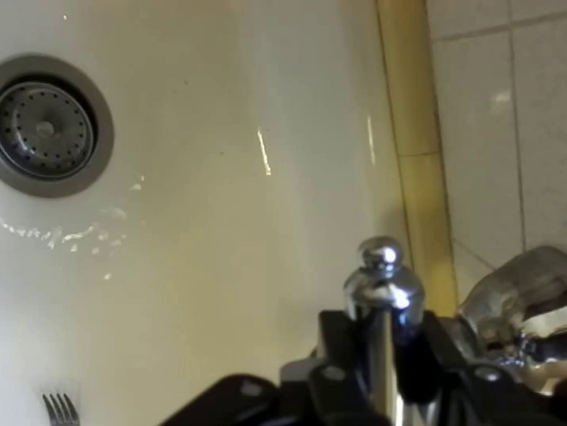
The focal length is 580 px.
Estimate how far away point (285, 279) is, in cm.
57.5
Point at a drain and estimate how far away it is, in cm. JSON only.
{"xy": [39, 108], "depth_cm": 49.9}
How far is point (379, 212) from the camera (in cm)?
41.3
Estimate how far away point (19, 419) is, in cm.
59.7
